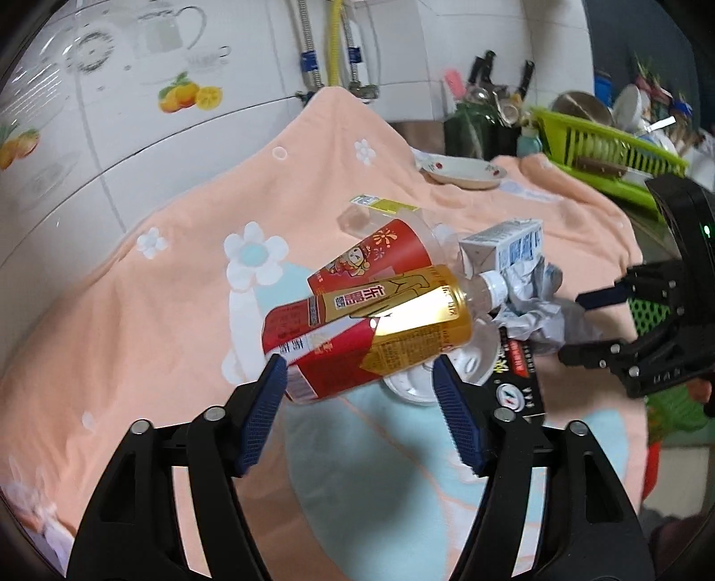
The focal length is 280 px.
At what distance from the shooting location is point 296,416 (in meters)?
0.198

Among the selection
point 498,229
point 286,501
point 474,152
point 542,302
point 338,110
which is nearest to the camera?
point 286,501

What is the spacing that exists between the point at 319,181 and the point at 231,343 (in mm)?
267

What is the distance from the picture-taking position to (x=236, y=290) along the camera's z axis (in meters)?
0.323

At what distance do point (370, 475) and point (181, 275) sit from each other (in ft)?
0.894

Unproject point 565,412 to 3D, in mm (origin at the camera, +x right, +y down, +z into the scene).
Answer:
(161, 97, 154)

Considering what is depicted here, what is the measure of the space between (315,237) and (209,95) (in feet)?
0.864

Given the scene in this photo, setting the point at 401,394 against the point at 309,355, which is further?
the point at 401,394

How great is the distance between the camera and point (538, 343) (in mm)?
188

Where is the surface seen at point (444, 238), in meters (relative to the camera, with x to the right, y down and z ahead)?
(0.093, -0.055, 0.287)

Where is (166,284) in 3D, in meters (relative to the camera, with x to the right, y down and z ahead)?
(-0.210, -0.005, 0.247)

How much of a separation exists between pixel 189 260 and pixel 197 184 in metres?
0.104

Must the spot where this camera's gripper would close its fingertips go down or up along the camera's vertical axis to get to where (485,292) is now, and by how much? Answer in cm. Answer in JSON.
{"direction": "up", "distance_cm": 3.2}

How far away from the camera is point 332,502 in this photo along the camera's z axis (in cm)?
14.2

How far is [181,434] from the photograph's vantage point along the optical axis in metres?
0.066

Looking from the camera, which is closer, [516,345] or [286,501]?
[286,501]

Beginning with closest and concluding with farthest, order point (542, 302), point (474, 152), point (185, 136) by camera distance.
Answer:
point (542, 302)
point (185, 136)
point (474, 152)

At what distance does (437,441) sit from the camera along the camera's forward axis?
0.167 metres

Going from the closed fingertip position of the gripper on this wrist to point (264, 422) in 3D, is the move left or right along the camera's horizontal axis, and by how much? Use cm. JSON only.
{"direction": "left", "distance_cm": 3.3}

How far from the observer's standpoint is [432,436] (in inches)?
6.70

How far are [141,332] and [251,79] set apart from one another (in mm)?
376

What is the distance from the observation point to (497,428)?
6.7 centimetres

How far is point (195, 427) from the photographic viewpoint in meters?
0.064

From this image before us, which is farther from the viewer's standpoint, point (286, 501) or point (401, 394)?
point (401, 394)

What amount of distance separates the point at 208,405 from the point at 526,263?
1.008ft

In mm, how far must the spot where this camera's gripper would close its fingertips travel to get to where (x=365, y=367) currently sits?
44

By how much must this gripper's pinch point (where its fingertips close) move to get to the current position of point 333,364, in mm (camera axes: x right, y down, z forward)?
(-16, 11, 34)
